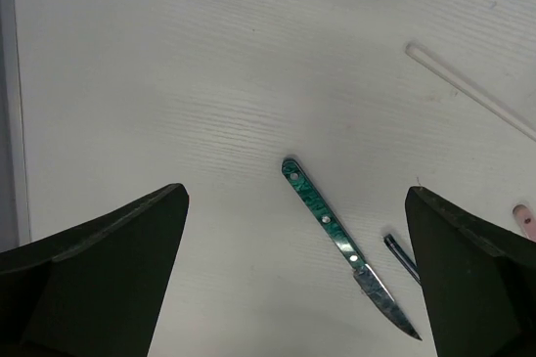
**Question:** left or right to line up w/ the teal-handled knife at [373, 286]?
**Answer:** right

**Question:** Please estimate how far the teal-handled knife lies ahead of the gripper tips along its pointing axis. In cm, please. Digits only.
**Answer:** 3.9

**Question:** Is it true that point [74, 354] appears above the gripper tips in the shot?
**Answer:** no

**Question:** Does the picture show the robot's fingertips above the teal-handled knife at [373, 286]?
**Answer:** yes

